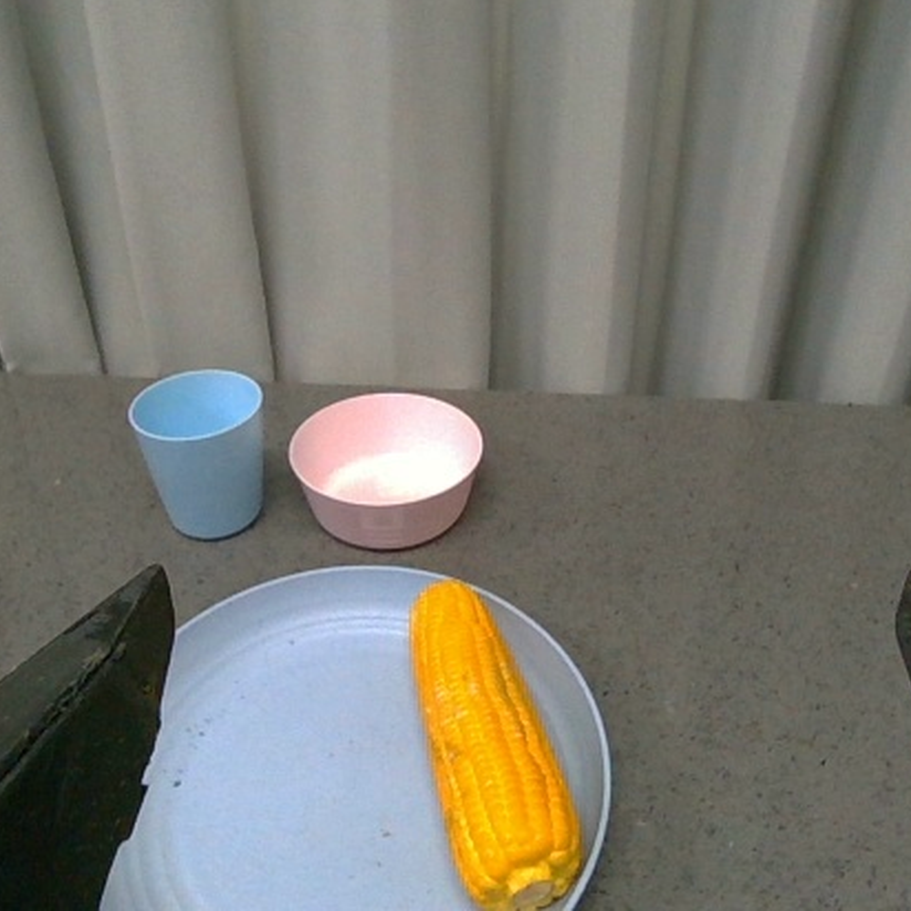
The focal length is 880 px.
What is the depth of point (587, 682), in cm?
44.2
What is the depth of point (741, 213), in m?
0.621
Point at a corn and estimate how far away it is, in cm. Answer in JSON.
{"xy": [505, 799], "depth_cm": 33.2}
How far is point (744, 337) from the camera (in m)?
0.665
